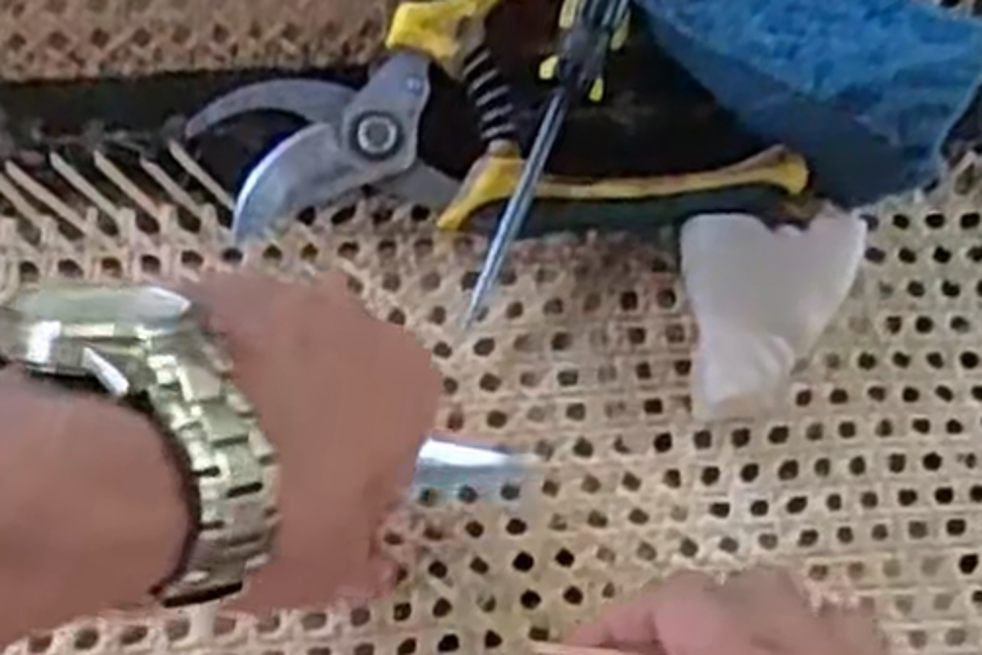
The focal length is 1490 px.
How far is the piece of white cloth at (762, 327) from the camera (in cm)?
47.8
